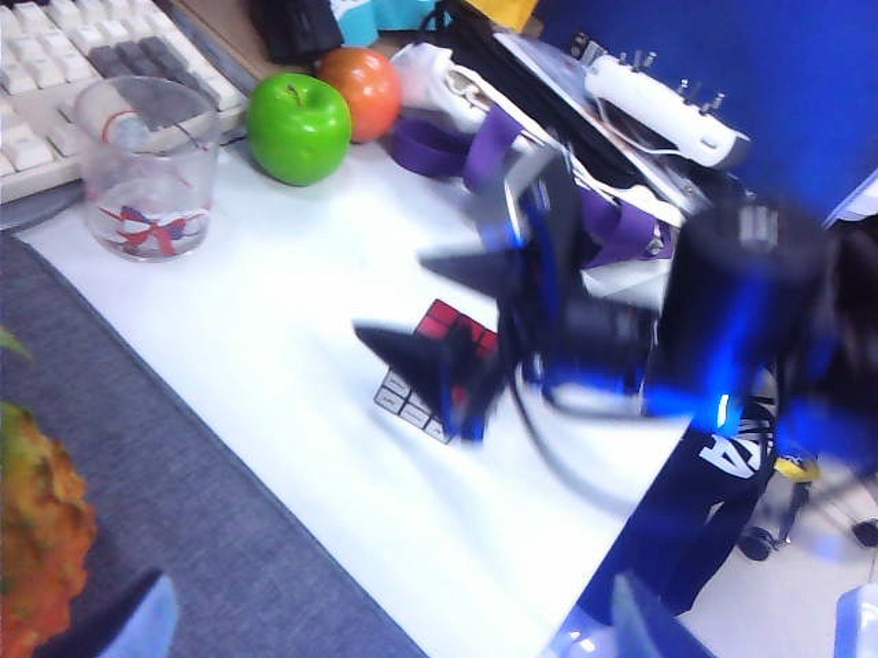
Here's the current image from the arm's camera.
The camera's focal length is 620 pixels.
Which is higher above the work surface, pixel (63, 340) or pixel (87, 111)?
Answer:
pixel (87, 111)
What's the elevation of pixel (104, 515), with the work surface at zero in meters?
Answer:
0.022
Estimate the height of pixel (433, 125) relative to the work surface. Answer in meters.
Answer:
0.041
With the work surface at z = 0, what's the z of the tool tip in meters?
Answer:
0.246
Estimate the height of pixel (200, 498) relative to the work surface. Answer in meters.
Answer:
0.021
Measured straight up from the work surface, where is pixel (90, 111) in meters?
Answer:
0.076
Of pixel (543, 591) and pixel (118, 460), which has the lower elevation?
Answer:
pixel (543, 591)
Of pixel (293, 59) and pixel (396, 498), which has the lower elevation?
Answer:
pixel (396, 498)
